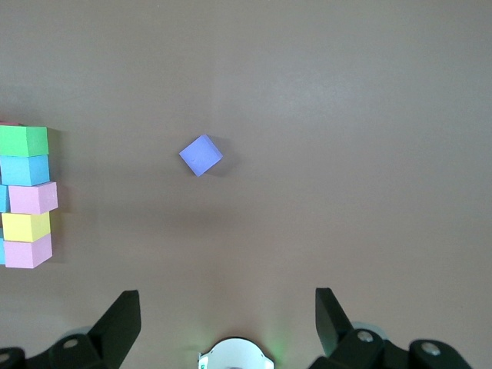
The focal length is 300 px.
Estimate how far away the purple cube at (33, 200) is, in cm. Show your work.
Actual size ≈ 5.9 cm
Endpoints: (32, 186), (34, 213)
Apparent size = √((34 − 32)² + (213 − 186)²) = 27 px
Distance = focal length × actual size / apparent size = 300 × 5.9 / 27 = 65.6 cm
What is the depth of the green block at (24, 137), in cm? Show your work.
Actual size ≈ 5.8 cm
Endpoints: (24, 127), (24, 156)
Apparent size = 156 − 127 = 29 px
Distance = focal length × actual size / apparent size = 300 × 5.8 / 29 = 60.0 cm
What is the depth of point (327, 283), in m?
0.707
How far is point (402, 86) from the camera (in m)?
0.611
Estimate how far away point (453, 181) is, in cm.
64.9
